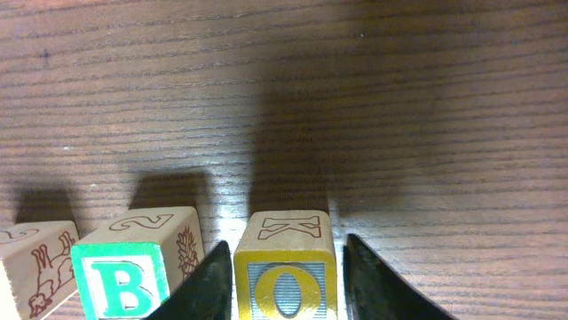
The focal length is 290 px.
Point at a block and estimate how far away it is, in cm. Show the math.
Pixel: (285, 253)
Edge pixels: (234, 266), (335, 264)
Apparent size = √((335 − 234)² + (266 − 264)²) = 101 px
Physical size ≈ 2.8 cm
Depth = focal length × physical size ÷ apparent size = 290 × 2.8 ÷ 101 = 8.0 cm
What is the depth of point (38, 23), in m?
0.106
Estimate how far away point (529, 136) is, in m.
0.099
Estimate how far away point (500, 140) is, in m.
0.100
